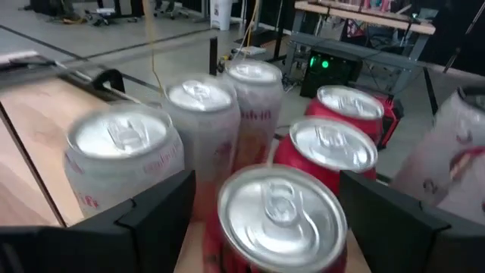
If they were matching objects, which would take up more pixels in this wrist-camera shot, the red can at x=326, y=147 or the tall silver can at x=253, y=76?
the red can

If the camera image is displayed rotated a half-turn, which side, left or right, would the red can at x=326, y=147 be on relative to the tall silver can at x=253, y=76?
left

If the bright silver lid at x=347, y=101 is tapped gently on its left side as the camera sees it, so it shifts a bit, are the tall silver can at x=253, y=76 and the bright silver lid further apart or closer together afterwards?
further apart

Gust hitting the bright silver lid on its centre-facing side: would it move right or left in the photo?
right

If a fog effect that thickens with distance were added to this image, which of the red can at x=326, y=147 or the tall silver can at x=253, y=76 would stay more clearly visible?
the red can

